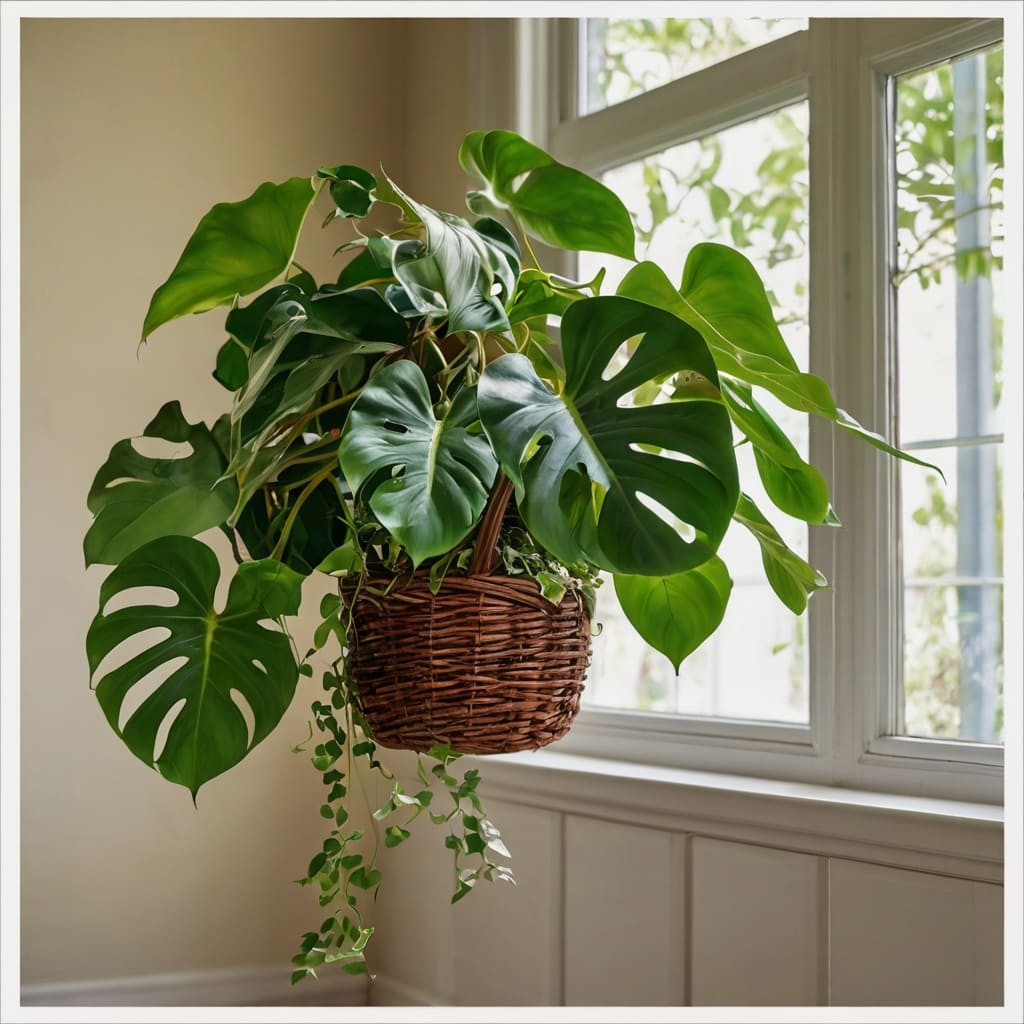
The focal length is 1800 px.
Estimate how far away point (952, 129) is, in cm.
293.6
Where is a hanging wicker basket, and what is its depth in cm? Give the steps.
Location: (467, 656)
Edges: (348, 654), (588, 658)
Span in the image = sqrt((588 - 348)^2 + (658 - 654)^2) = 240 px
True span ≈ 29.6 cm
Depth = focal length * true span / span in the image = 1800 * 29.6 / 240 = 222.0 cm
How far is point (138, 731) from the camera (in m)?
2.23
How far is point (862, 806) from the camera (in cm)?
270.9
